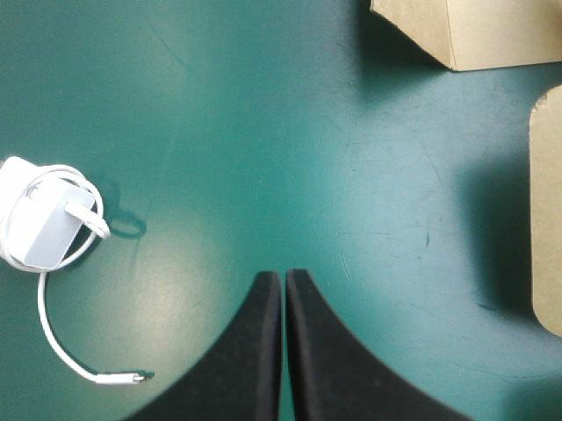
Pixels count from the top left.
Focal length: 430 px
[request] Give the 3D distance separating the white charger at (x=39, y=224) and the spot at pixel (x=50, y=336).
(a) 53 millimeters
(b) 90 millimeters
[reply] b
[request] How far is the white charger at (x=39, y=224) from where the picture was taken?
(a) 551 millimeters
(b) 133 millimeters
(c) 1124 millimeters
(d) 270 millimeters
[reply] d
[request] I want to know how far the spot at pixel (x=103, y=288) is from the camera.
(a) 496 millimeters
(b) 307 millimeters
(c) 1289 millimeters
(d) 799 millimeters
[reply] b
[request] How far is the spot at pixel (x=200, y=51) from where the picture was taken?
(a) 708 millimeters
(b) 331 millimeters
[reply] b
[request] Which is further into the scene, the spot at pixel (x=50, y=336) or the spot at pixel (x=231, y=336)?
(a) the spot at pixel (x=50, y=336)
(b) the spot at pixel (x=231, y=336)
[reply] a
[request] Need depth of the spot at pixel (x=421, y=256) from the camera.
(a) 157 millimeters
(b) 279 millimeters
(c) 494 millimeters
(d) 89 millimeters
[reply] b
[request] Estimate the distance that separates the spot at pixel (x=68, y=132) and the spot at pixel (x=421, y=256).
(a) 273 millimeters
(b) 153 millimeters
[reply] a
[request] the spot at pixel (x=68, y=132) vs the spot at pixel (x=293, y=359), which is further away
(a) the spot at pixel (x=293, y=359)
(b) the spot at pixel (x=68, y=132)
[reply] b
